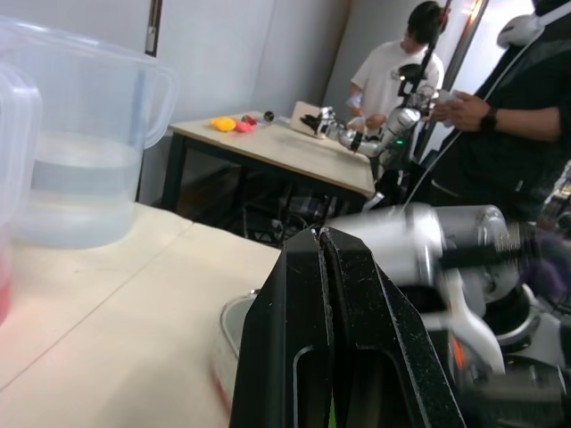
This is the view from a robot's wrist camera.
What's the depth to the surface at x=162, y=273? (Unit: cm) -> 48.0
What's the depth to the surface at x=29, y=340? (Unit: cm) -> 33.0
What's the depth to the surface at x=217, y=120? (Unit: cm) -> 141.6
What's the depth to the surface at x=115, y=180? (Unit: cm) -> 48.6
